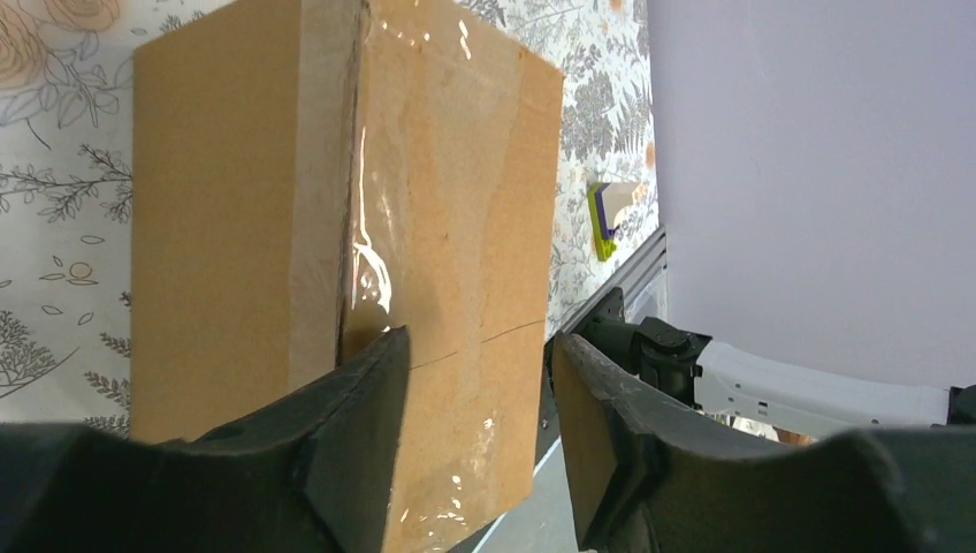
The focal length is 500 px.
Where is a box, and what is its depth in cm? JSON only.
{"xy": [347, 120], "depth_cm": 13.3}
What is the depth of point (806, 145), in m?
0.675
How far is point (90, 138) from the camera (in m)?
0.213
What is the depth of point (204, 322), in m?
0.184
